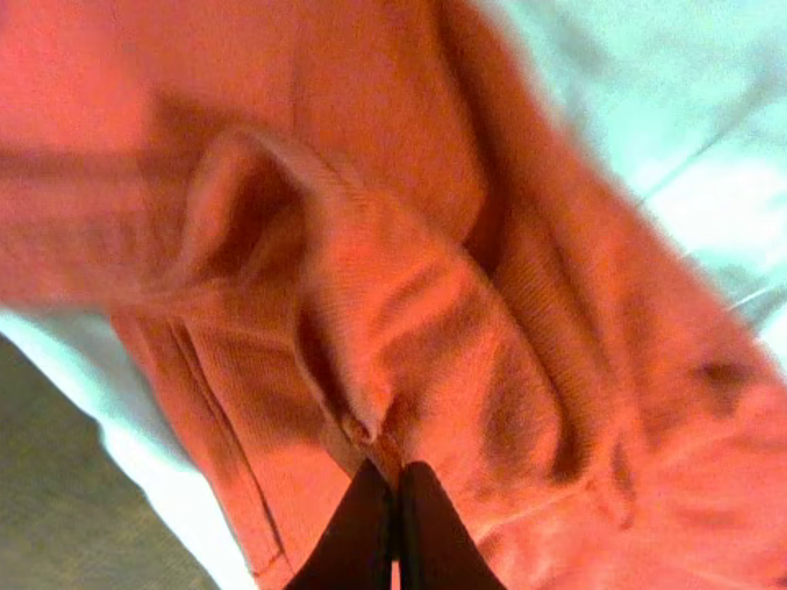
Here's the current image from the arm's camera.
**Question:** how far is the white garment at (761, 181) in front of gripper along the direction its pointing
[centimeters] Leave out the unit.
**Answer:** 6.4

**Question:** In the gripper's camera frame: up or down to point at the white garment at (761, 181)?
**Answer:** up

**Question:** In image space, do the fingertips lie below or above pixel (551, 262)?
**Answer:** below

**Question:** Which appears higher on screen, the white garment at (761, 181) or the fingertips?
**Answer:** the white garment at (761, 181)

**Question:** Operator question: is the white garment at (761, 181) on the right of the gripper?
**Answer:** yes

